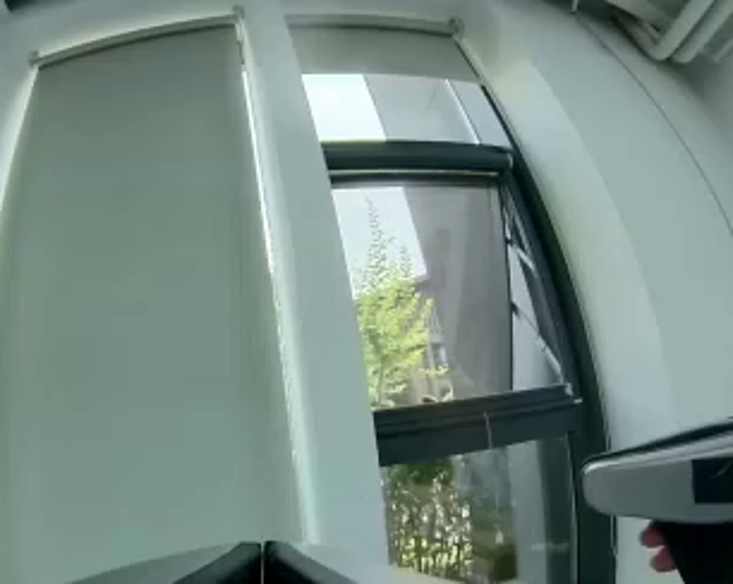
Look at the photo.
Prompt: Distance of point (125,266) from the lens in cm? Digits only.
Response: 80.5

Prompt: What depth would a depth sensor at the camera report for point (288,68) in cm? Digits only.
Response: 93.4

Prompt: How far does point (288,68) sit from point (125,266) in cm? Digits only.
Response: 69.2

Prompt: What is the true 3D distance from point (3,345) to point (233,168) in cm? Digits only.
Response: 81.4

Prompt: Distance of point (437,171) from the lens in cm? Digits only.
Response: 140.7

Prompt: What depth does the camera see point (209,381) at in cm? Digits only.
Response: 75.5

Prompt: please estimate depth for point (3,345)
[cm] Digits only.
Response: 63.5

